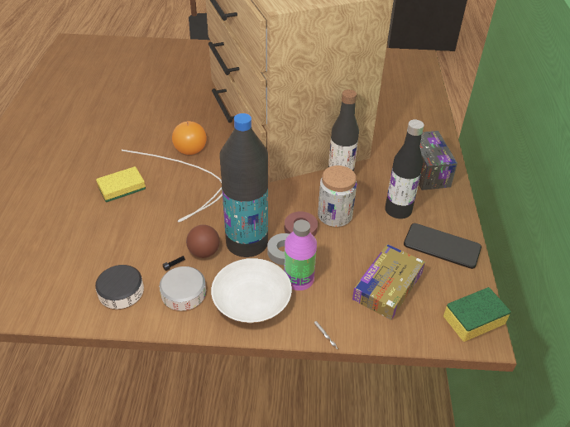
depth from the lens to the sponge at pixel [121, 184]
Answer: 4.3 feet
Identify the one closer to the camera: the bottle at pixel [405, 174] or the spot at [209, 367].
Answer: the bottle at pixel [405, 174]
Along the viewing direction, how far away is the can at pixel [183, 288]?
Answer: 3.6 feet
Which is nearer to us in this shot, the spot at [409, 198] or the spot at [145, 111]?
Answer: the spot at [409, 198]
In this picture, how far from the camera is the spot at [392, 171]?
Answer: 4.1 feet
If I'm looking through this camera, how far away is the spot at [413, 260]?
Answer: 3.8 feet
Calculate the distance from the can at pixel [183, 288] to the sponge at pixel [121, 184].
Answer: 1.1 feet
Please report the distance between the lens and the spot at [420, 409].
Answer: 6.5 feet
